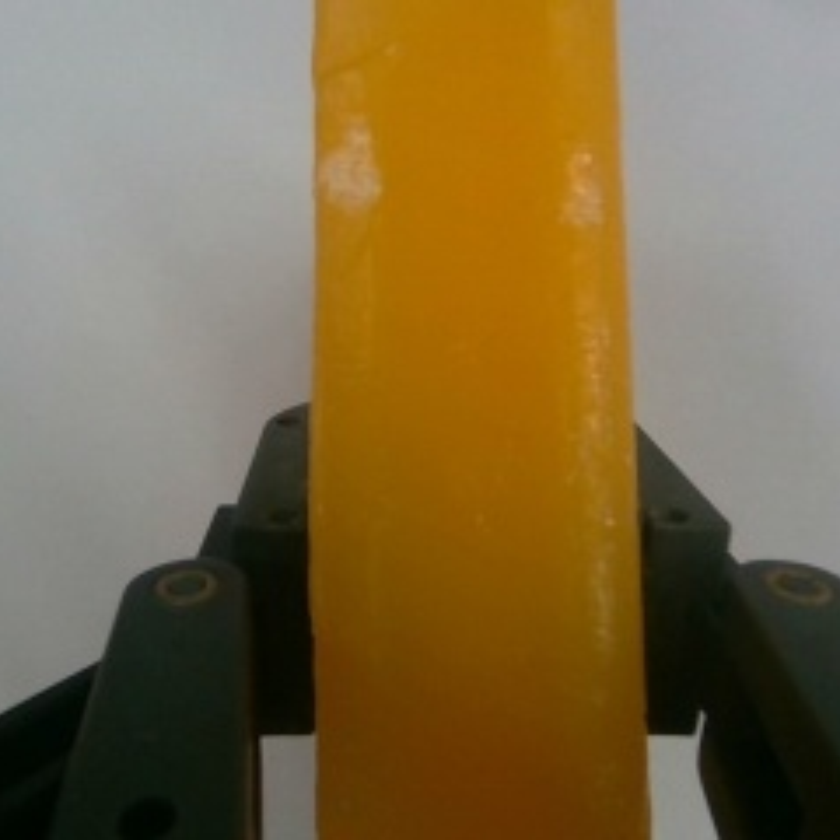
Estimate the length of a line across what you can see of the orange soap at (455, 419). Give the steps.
Real span ~ 3.0 cm
Edge pixels: (314, 424), (629, 415)
Span in the image = sqrt((629 - 314)**2 + (424 - 415)**2) = 315 px
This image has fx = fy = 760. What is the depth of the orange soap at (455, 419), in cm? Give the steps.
Depth = focal length * real span / span in the image = 760 * 3.0 / 315 = 7.2 cm
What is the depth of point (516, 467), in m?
0.069
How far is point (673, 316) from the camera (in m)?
0.172
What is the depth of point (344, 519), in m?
0.071
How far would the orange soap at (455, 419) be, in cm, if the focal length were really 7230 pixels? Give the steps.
Depth = focal length * real span / span in the image = 7230 * 3.0 / 315 = 68.9 cm
